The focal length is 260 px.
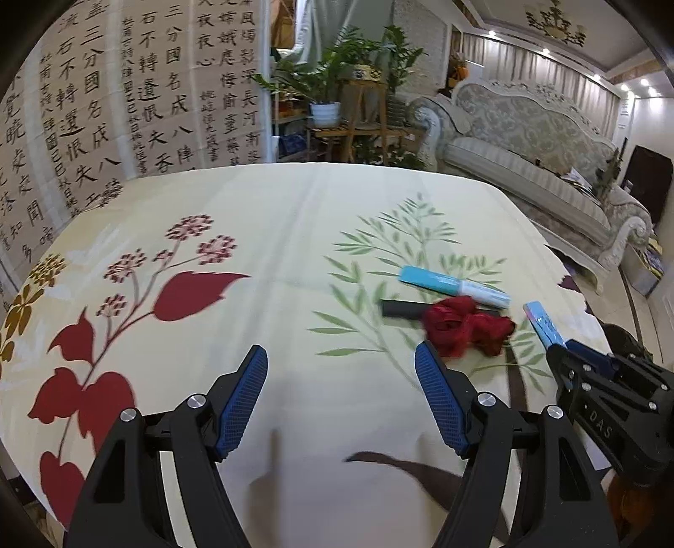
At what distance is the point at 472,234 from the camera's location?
0.26m

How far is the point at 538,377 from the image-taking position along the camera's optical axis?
0.14m

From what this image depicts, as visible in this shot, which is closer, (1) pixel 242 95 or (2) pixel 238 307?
(2) pixel 238 307

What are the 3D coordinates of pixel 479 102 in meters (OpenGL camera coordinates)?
(1.145, 1.495, -1.506)

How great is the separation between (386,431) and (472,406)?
0.07 meters

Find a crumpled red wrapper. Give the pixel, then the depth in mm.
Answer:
[466, 325], 141 mm

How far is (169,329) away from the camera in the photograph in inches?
6.16

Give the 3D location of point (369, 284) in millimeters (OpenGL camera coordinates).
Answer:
(22, 0, -198)

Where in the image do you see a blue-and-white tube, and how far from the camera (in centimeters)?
[453,287], 18.8 centimeters

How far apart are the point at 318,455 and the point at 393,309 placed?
4.18 inches

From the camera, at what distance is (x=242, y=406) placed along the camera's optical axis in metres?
0.08

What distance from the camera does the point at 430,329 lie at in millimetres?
156

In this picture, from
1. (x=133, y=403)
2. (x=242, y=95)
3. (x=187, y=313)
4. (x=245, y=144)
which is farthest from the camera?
(x=245, y=144)

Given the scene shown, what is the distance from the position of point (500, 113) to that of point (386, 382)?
2296 millimetres

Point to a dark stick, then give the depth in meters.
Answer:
(400, 308), 0.176 meters

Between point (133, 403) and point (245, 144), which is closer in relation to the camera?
point (133, 403)

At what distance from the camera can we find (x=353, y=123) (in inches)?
44.50

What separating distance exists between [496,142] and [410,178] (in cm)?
189.5

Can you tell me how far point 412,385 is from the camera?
14.2 centimetres

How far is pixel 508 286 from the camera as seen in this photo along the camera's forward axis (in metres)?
0.20
